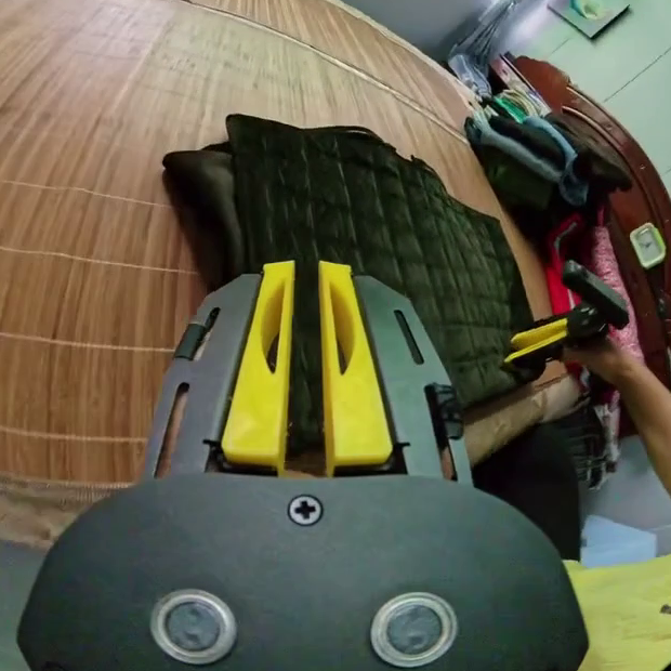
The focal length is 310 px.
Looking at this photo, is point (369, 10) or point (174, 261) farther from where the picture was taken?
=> For point (369, 10) versus point (174, 261), the deeper object is point (369, 10).
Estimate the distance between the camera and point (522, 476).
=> The estimated depth of point (522, 476) from the camera is 55 centimetres.
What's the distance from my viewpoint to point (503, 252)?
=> Point (503, 252) appears at a camera distance of 59 centimetres.
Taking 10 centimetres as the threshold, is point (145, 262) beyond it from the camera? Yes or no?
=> yes
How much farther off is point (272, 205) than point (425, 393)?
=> The distance from the camera to point (272, 205) minus the distance to point (425, 393) comes out to 19 centimetres.
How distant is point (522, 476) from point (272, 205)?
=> Straight-line distance, point (272, 205) to point (522, 476): 68 centimetres.
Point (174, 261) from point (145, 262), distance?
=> The distance separating point (174, 261) and point (145, 262) is roughly 3 centimetres.
